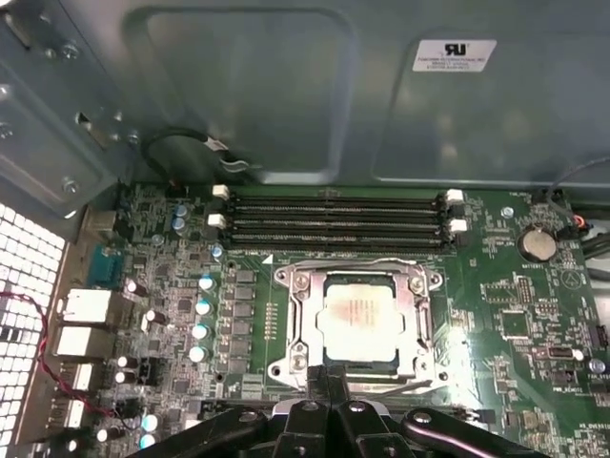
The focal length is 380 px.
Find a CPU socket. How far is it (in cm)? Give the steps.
Position in the image: (358, 315)
Opposite edges: (287, 325), (432, 325)
Span in the image = 432 - 287 = 145 px
Real span ≈ 8.4 cm
Depth = focal length × real span / span in the image = 380 × 8.4 / 145 = 22.0 cm
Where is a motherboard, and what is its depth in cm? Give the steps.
Position in the image: (450, 300)
Opposite edges: (130, 320), (598, 320)
Span in the image = 598 - 130 = 468 px
Real span ≈ 28.2 cm
Depth = focal length × real span / span in the image = 380 × 28.2 / 468 = 22.9 cm
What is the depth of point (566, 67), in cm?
15.9
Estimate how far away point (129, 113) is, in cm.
19.5
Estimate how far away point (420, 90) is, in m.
0.17
